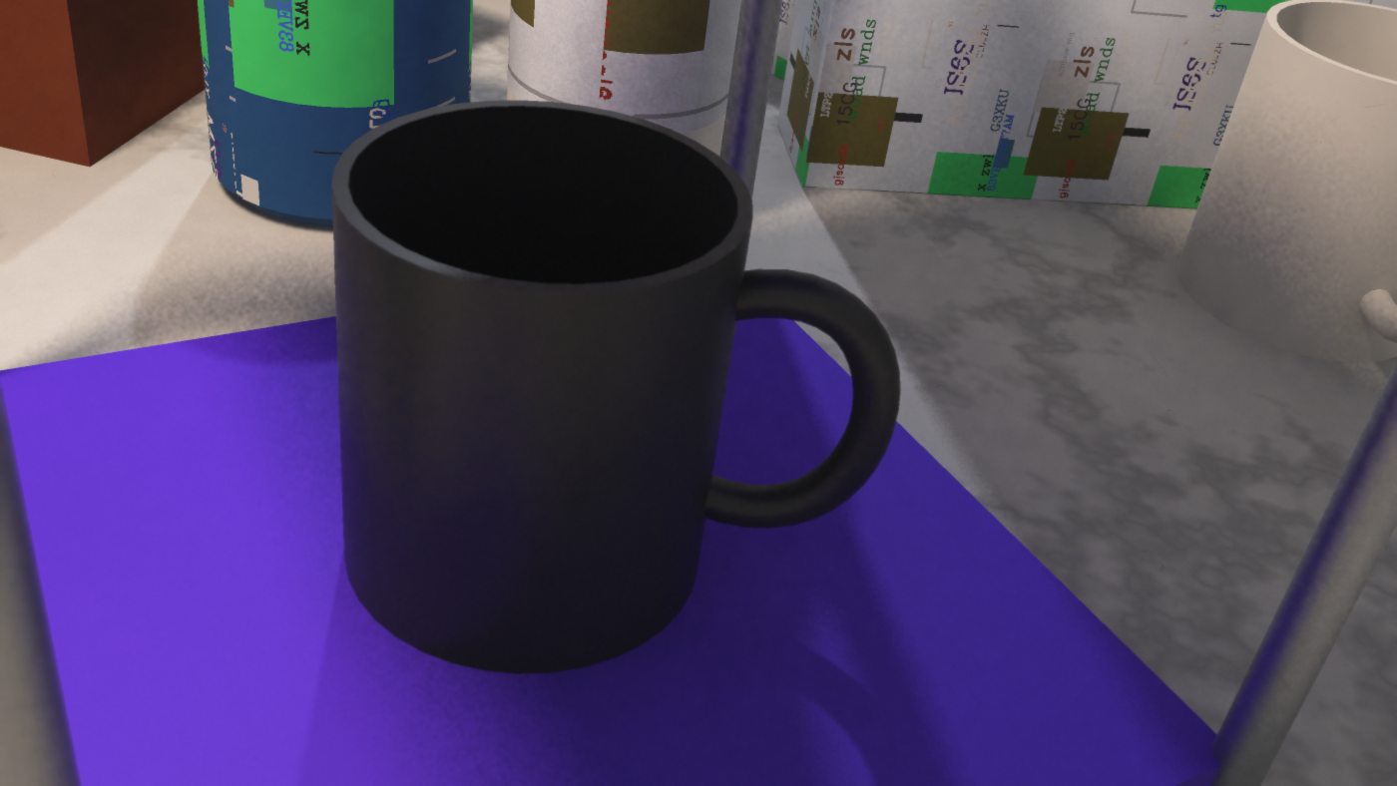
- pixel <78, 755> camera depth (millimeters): 262
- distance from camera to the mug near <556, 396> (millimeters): 253
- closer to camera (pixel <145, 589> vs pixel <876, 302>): pixel <145, 589>
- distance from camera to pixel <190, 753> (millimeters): 266
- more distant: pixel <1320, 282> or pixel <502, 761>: pixel <1320, 282>
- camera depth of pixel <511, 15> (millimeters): 453
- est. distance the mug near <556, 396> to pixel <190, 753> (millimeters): 99
